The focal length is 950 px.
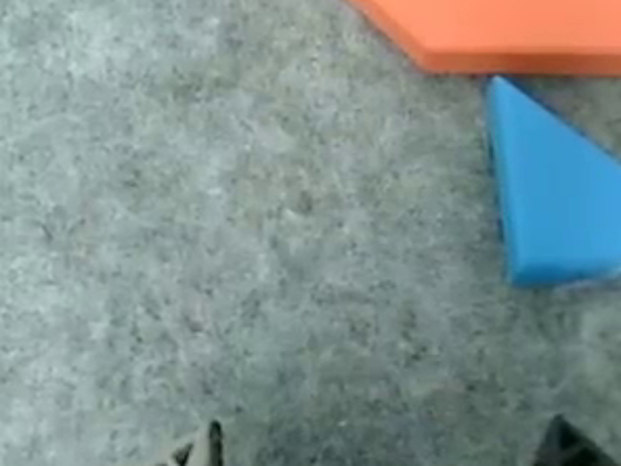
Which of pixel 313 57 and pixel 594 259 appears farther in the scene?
pixel 313 57

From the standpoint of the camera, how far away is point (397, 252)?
156 mm

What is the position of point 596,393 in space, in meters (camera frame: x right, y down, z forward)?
(0.045, 0.025, 0.147)

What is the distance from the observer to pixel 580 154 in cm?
15.0

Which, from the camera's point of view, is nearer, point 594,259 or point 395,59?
point 594,259

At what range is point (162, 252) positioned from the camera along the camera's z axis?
0.16 meters

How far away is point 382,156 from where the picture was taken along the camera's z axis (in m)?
0.16

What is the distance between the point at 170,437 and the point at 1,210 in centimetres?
4.8

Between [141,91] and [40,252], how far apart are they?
3.3 cm

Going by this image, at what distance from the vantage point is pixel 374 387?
0.487 ft

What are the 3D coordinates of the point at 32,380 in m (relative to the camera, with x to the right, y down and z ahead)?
(-0.045, 0.024, 0.151)

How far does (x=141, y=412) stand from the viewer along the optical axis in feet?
0.49

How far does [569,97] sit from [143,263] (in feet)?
0.25

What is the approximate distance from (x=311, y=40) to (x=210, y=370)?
6.0 cm

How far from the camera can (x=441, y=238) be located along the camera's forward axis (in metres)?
0.16

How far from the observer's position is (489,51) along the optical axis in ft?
0.52

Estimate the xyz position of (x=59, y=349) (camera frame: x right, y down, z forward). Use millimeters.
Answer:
(-40, 19, 153)

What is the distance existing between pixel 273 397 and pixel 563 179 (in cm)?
5.7

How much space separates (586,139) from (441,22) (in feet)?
0.10

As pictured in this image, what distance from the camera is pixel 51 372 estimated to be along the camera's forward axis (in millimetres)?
151
